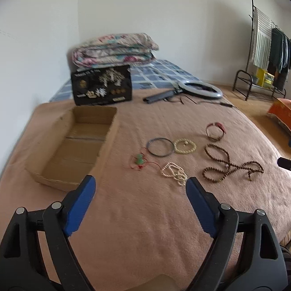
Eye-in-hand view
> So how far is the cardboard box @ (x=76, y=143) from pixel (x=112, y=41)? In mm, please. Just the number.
966
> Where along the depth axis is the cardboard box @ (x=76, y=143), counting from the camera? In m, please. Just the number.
0.350
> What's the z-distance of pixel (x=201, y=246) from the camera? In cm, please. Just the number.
18.3
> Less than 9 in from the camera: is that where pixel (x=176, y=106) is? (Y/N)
N
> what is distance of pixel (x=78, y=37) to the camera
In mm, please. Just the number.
1009
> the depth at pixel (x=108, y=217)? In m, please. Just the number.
0.225
